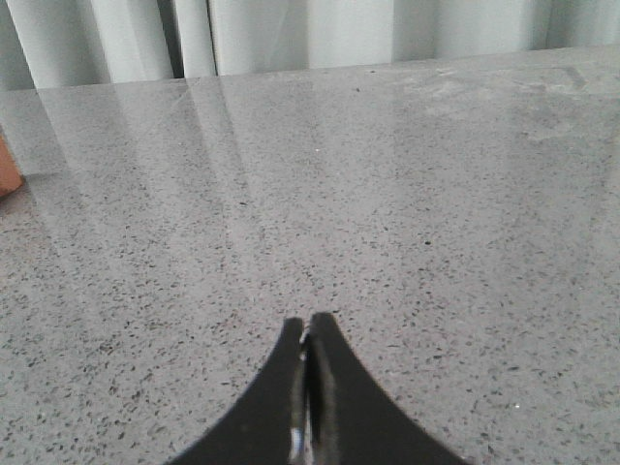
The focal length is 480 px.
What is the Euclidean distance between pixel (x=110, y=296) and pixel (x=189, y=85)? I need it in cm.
41.5 cm
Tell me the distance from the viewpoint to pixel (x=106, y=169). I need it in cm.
39.3 cm
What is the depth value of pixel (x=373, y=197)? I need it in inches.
12.3 in
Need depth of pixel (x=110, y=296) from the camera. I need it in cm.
24.6 cm
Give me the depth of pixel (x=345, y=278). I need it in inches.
9.5 in
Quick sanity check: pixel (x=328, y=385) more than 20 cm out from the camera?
No
